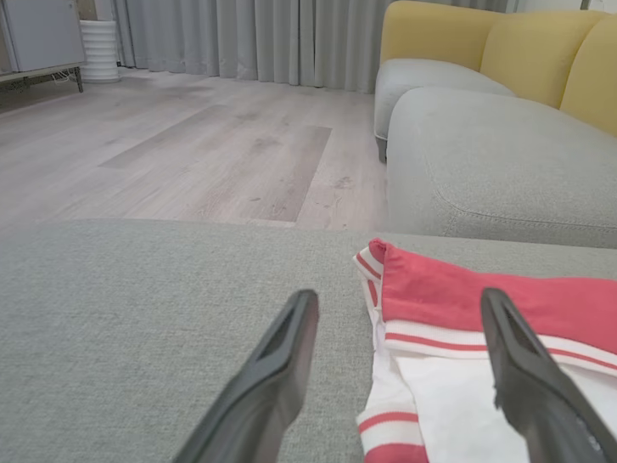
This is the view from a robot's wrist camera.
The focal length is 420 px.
<question>Can you tell if the surface at [496, 36] is closer to the camera than the floor located at [107, 141]?</question>
<answer>No.</answer>
<question>How far is the surface at [245, 174] from where the picture was taken in millimeters?</question>
<answer>1578 mm.</answer>
<question>Distance of the surface at [167, 360] from camera < 90 mm?</question>
<answer>No.</answer>
<question>What is the depth value of the surface at [37, 297] in millimeters?</question>
<answer>280 mm.</answer>
